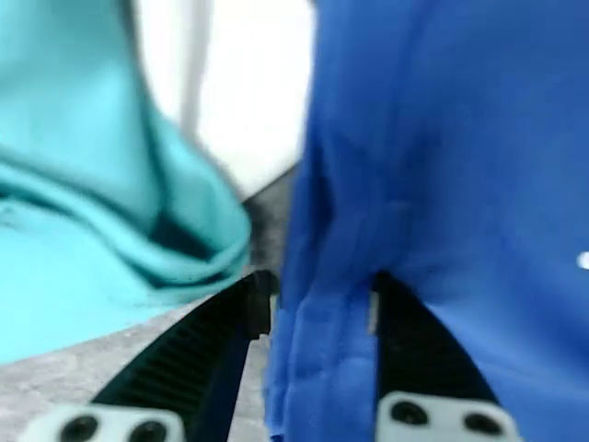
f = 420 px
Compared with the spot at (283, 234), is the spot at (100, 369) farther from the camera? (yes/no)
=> yes
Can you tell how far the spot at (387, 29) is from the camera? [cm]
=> 6.6 cm from the camera.
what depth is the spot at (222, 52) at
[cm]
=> About 6.7 cm.
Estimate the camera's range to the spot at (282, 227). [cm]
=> It's about 9.5 cm away.
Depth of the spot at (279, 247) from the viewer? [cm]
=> Roughly 9.9 cm.
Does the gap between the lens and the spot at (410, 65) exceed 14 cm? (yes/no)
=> no
